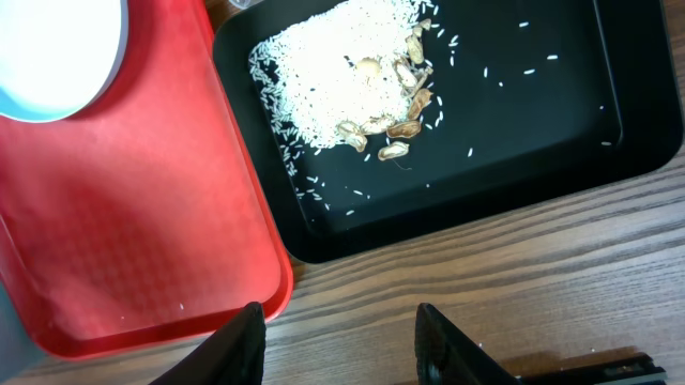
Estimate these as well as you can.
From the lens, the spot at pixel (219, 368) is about 0.062 m away.
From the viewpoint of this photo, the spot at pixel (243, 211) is 0.304 m away.
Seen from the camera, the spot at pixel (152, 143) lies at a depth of 0.305 m.
